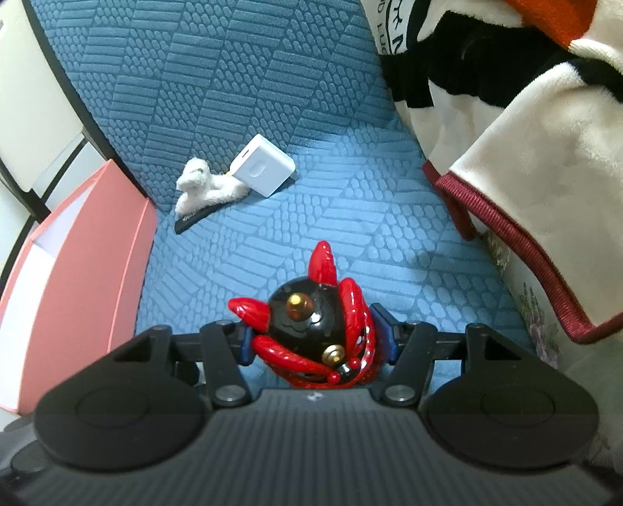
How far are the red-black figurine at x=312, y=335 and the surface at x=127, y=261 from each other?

29.7 cm

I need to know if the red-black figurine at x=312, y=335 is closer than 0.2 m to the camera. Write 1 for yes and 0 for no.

1

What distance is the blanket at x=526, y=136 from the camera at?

9.8 cm

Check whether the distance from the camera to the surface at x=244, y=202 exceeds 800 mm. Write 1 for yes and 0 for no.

0

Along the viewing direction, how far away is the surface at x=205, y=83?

28.1 cm

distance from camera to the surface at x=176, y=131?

31.6 cm

